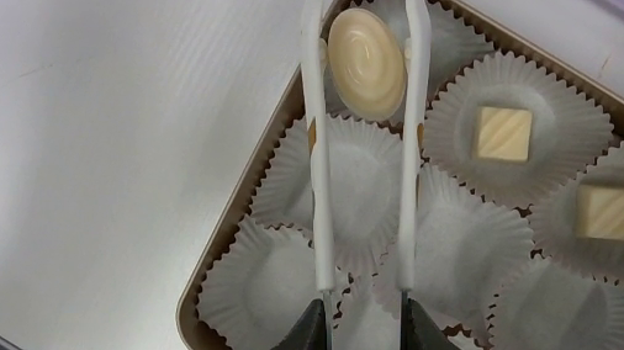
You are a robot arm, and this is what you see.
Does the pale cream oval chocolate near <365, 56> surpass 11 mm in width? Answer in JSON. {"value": true}
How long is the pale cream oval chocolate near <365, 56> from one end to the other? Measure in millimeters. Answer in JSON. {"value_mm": 35}
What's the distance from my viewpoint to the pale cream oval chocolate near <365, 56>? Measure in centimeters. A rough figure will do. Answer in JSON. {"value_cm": 15}
